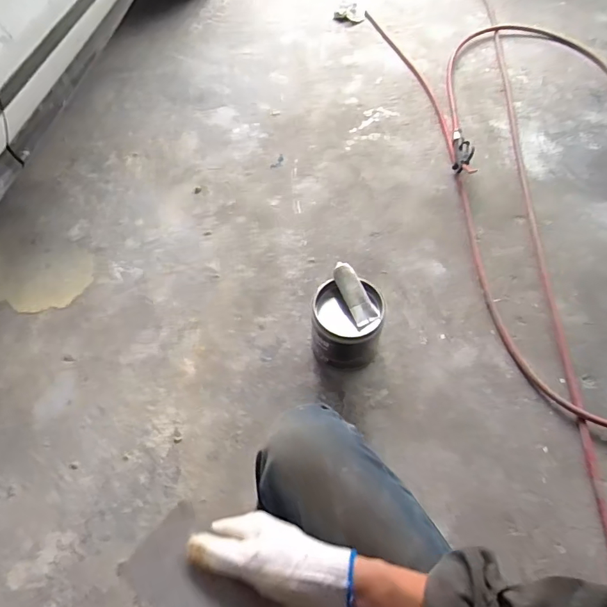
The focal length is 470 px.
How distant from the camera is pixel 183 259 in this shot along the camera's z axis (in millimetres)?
1208

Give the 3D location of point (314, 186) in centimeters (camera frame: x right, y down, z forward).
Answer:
(3.2, -33.7, 134.6)

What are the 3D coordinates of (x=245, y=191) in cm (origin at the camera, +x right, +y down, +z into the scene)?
(-16.7, -32.4, 134.6)

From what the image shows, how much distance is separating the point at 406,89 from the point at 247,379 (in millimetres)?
1135

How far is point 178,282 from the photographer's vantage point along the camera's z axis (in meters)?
1.19

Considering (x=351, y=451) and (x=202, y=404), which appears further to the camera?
(x=202, y=404)

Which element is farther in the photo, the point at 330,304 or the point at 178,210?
the point at 178,210

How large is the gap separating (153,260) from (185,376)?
0.35 m

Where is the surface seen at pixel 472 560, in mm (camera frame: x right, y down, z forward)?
(145, 221, 400)

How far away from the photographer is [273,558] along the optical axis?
378 mm

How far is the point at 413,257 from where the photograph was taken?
1236 mm

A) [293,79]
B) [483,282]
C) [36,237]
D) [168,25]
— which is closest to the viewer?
[483,282]

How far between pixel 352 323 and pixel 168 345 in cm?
43.4

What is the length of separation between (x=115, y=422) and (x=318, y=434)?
683 mm

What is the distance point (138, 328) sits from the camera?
112.7 centimetres

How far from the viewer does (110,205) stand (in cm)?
131.7

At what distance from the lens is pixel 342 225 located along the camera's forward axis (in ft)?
4.13

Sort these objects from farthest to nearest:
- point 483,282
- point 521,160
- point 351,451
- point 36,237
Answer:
point 521,160, point 36,237, point 483,282, point 351,451

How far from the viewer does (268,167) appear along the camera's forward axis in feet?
4.47

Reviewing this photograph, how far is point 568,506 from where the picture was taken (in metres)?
0.89

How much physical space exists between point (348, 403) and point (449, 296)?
1.225ft

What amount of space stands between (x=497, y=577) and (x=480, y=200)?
3.455 feet

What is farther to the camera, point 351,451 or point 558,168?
point 558,168
